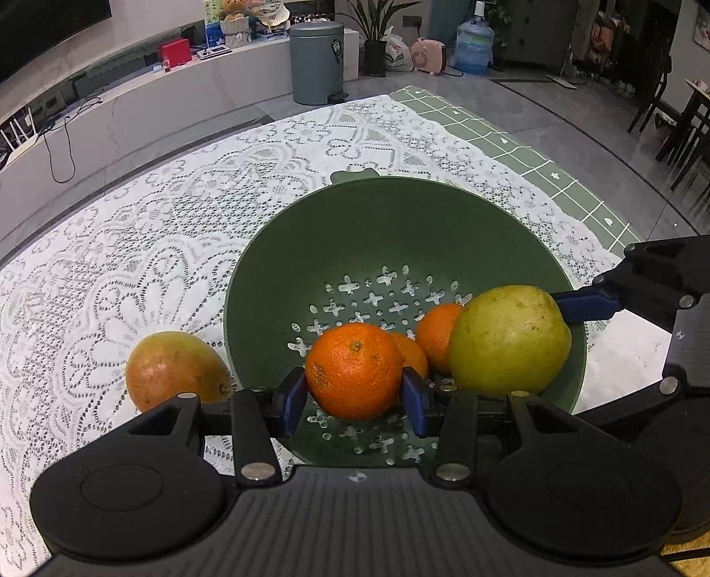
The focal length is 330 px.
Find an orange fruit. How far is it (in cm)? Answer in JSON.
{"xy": [353, 365], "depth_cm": 13.1}
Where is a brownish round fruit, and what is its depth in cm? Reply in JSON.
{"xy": [168, 363], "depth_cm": 16.4}
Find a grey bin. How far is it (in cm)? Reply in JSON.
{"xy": [316, 43], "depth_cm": 111.1}
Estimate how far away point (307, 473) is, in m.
0.061
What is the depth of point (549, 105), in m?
1.672
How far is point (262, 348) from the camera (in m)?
0.180
